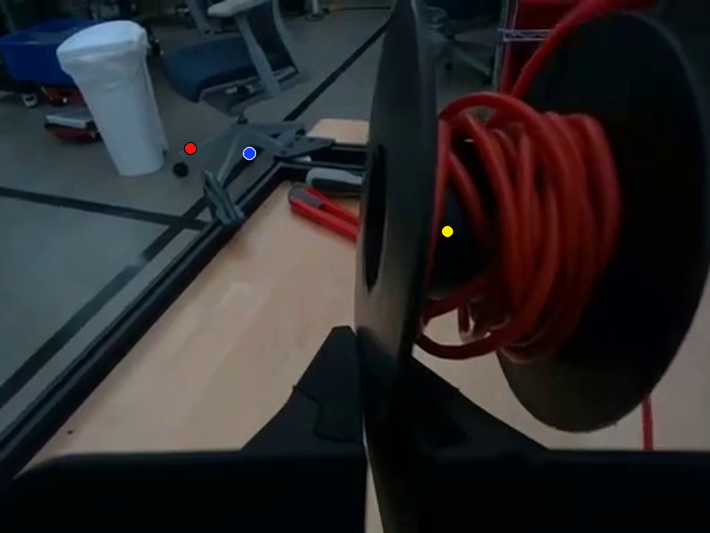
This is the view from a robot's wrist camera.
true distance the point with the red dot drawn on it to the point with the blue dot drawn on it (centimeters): 34.9
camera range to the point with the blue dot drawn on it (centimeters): 227.6
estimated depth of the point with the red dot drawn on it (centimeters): 238.1
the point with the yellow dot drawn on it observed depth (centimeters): 9.3
